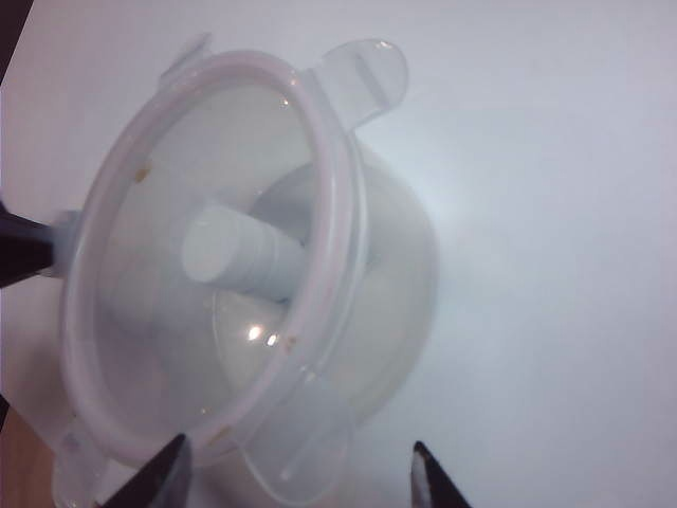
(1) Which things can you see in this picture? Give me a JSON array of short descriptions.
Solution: ["clear round container with a see-through lid and side tabs", "white cylindrical object seen through the lid", "white surface", "dark gripper parts at the edges"]
(2) Which ways, and how much each, should the gripper shift so its fingertips land on the lid near <336, 202>? (Unit: mm) Answer in a sentence.
Solution: My fingers reach the lid near <336, 202> once I move 5 mm to the right, 22 mm up and 63 mm forward.
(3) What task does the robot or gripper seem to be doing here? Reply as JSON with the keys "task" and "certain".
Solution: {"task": "handling a clear round container or its lid, perhaps opening or closing it", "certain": false}
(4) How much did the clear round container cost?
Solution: The photo doesn't show a price, so I can't tell what the container cost.
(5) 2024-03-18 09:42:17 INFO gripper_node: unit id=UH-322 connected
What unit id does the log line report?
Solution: The log line gives the unit id as UH-322.
